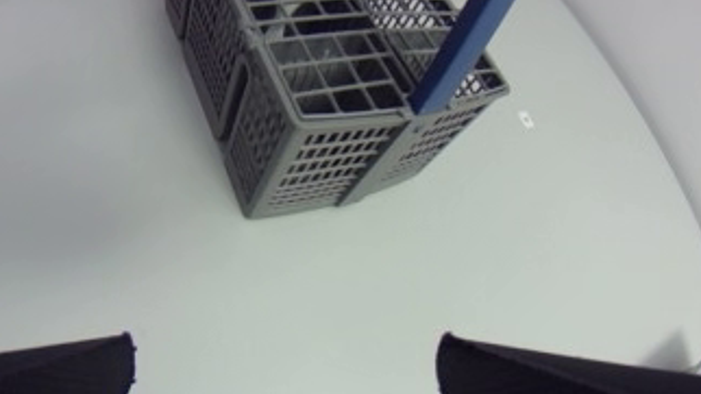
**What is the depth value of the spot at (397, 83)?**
26 centimeters

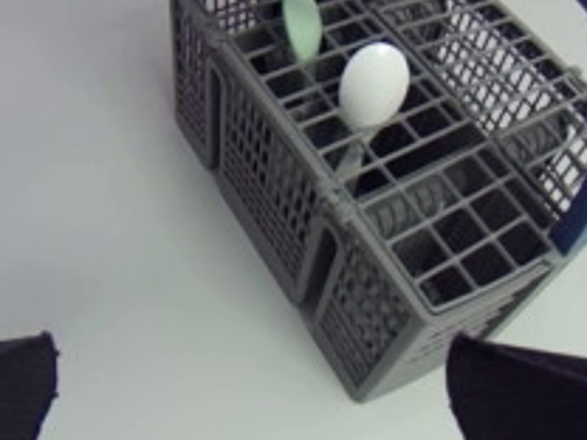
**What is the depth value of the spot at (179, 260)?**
35 centimeters

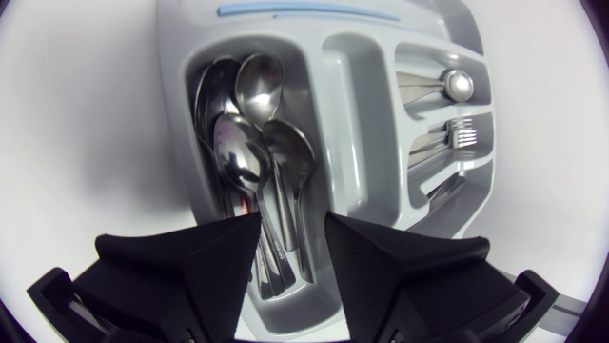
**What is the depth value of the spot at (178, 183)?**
11 centimeters

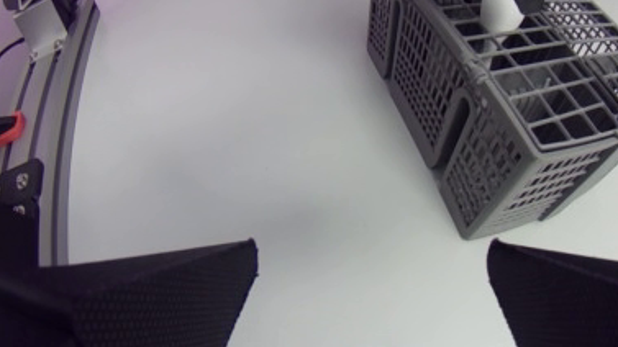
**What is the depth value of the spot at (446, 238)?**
25 centimeters

